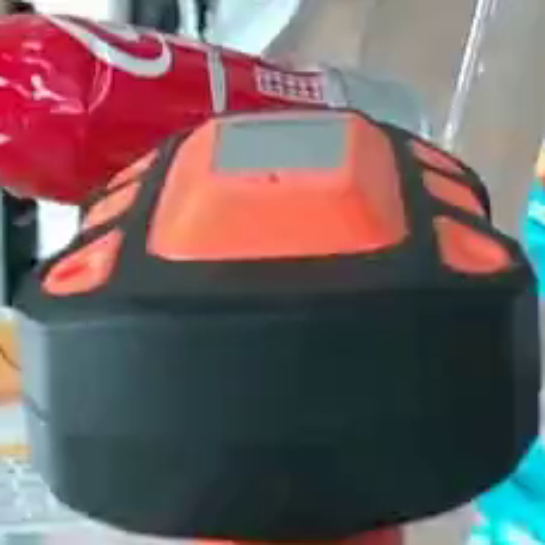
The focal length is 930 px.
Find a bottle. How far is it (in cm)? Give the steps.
Position in the image: (44, 103)
Edges: (53, 199), (81, 20)
Size in the image = √((81 - 53)² + (199 - 20)²) = 181 px
Real size ≈ 4.8 cm
Distance = focal length × real size / size in the image = 930 × 4.8 / 181 = 24.7 cm
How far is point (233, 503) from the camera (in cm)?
8.4
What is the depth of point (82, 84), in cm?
24.3
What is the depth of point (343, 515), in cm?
8.6
